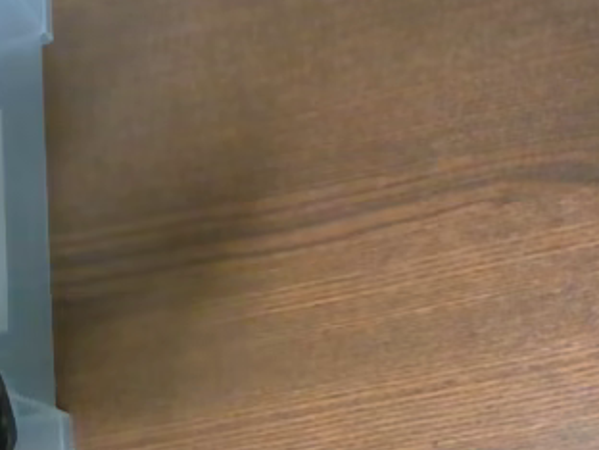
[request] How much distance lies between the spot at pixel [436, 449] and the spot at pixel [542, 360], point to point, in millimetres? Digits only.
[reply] 57
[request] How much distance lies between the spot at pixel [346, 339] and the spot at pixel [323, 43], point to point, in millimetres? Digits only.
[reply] 154
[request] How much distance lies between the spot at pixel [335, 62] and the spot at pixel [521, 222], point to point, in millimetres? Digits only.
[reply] 124
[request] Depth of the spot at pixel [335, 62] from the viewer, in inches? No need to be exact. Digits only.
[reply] 13
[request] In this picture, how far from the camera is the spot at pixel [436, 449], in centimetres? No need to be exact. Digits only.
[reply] 26
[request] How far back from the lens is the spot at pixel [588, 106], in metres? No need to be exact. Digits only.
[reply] 0.29
